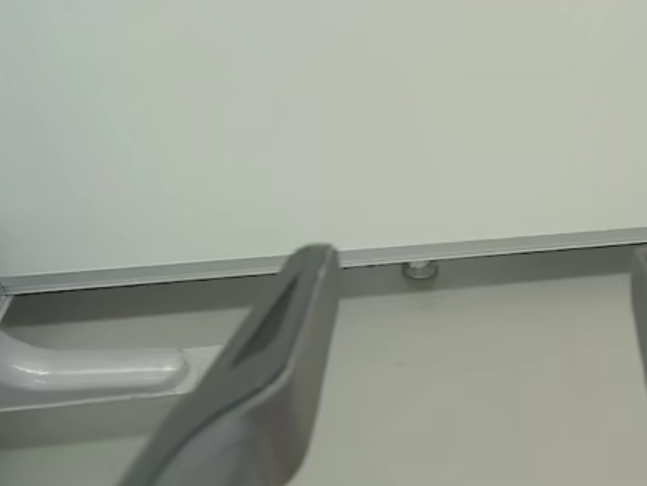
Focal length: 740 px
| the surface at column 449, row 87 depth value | 58.6 centimeters |
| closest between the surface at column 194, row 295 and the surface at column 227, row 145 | the surface at column 227, row 145 |
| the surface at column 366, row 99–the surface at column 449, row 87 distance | 6.8 centimeters |
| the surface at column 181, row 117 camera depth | 60.1 centimeters |
